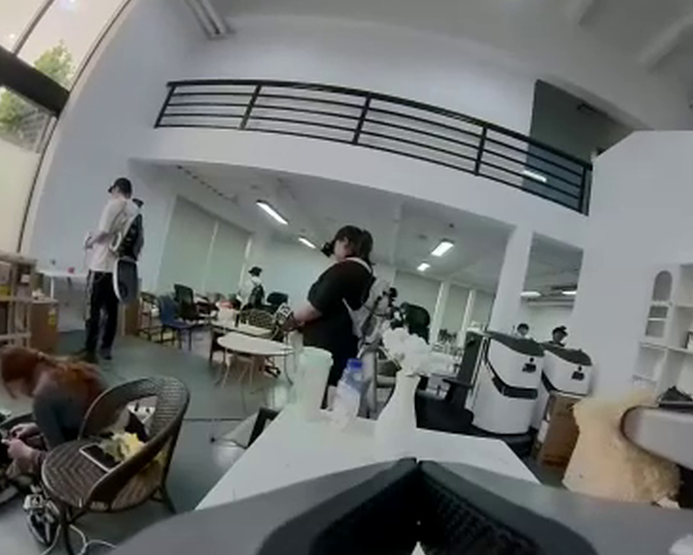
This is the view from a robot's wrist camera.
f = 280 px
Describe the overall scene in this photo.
This is a spacious indoor area with high white walls, a railed upper level, and several tables and chairs. A few people are standing around the room, some wearing backpacks, while another bends down at the left. A white table with items on it stands in the foreground, and bulky white machines are at the right.
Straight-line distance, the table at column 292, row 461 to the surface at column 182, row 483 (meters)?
Approximately 1.31 m.
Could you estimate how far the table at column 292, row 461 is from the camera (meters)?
The table at column 292, row 461 sits about 0.52 m away.
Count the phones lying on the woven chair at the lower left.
One
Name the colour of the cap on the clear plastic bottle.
Blue
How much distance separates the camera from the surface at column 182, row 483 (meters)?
That's 1.27 m.
